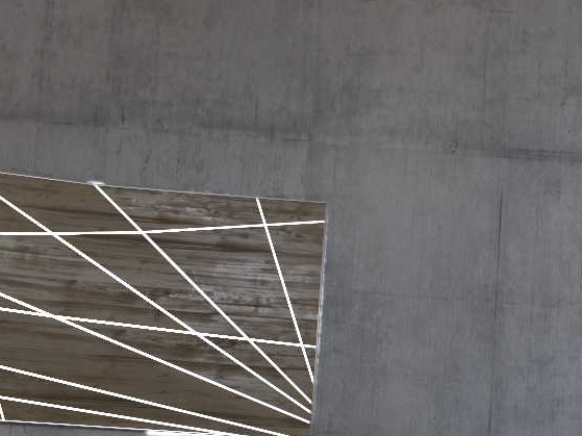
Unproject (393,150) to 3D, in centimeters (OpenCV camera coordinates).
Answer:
(66, -43, 602)

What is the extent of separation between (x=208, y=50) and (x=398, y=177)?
4.83ft

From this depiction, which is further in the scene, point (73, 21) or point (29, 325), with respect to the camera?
point (73, 21)

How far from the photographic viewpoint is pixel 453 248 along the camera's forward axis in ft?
19.1

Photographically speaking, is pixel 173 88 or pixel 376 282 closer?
pixel 376 282

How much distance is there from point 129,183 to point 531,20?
2.82 meters

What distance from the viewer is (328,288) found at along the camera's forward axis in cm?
581

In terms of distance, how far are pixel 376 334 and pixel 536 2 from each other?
244 centimetres

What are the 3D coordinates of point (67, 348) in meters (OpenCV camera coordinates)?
(-1.37, 0.80, 5.72)

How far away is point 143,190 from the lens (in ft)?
19.7

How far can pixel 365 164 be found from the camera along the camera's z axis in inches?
236

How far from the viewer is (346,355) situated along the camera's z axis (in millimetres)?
5696

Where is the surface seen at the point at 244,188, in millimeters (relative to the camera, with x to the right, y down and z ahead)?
(-293, -174, 6017)

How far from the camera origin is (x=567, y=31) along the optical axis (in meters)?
6.16

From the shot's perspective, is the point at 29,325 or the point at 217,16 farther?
the point at 217,16

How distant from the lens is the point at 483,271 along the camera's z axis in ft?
19.0

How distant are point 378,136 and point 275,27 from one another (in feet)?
3.21

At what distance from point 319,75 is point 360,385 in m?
2.03

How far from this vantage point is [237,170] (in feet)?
19.8

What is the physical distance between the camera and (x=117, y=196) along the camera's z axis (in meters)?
6.00

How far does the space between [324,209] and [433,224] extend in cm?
70
